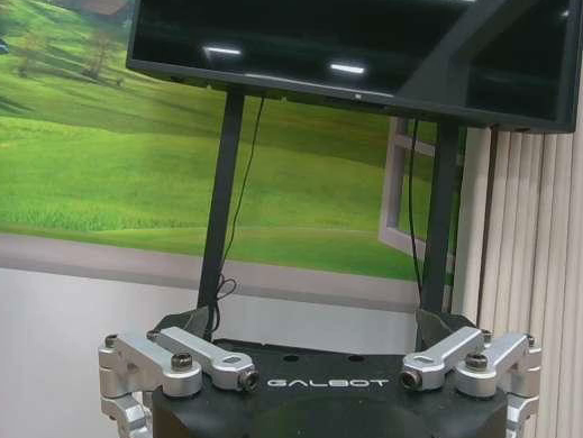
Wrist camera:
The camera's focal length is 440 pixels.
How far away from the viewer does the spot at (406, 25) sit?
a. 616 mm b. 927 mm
b.
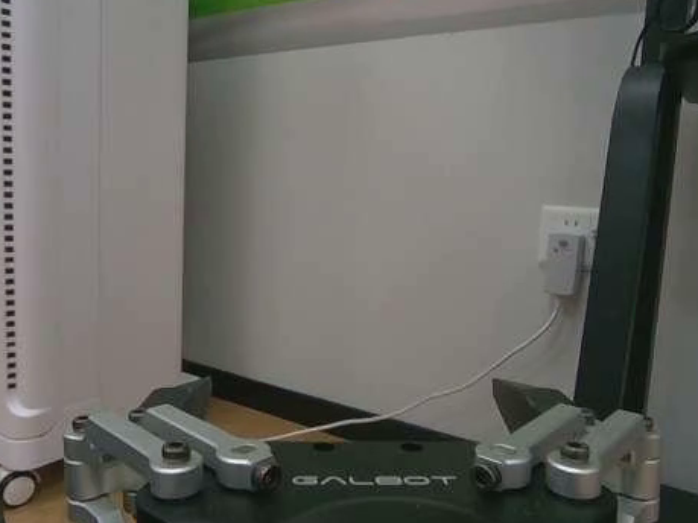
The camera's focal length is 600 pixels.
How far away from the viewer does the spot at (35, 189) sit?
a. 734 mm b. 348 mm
a.
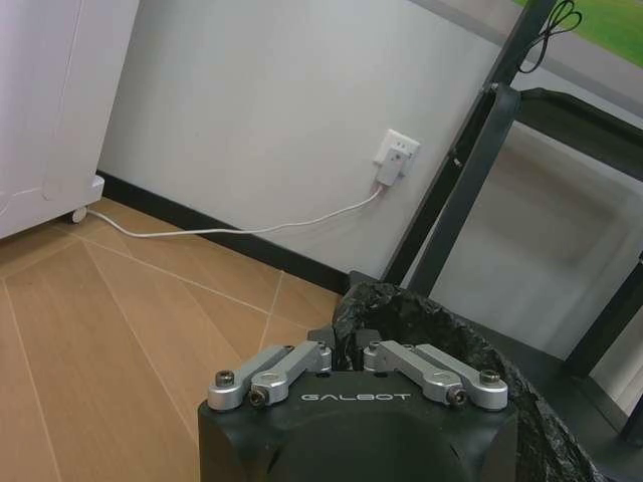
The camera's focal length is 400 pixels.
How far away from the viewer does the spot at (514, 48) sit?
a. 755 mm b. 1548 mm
a.
